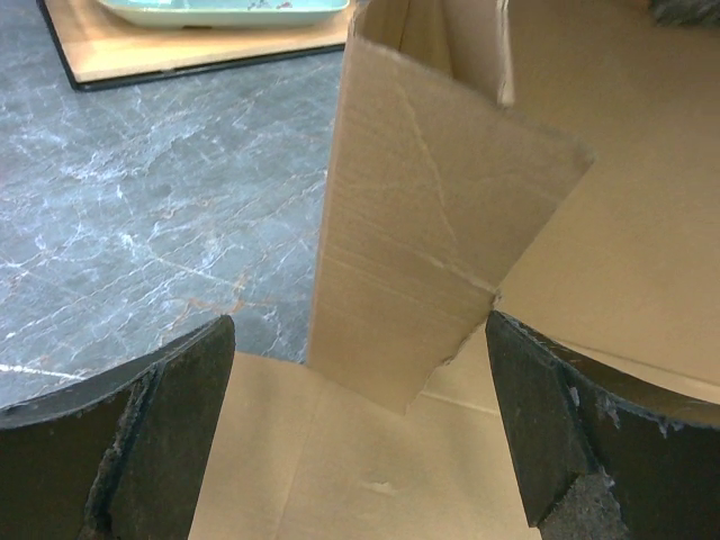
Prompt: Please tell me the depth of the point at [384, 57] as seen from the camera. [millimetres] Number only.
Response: 97

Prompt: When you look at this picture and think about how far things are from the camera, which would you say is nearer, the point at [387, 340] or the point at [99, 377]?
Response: point at [99, 377]

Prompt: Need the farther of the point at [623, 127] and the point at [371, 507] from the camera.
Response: point at [371, 507]

